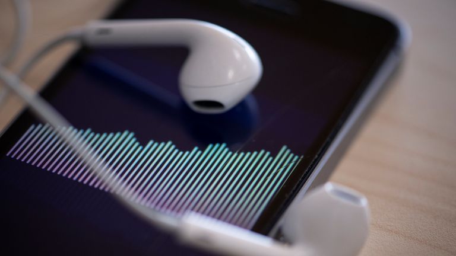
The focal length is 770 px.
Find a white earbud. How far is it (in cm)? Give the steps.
Location: (204, 63)
Edge pixels: (92, 22), (256, 83)
Size in the image = sqrt((256 - 92)**2 + (83 - 22)**2) = 175 px
Real size ~ 3.3 cm
Depth = focal length * real size / size in the image = 770 * 3.3 / 175 = 14.5 cm
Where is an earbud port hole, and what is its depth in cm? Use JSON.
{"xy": [208, 104], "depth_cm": 14.7}
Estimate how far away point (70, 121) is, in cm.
14.9
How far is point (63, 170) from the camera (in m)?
0.14
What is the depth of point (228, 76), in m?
0.14
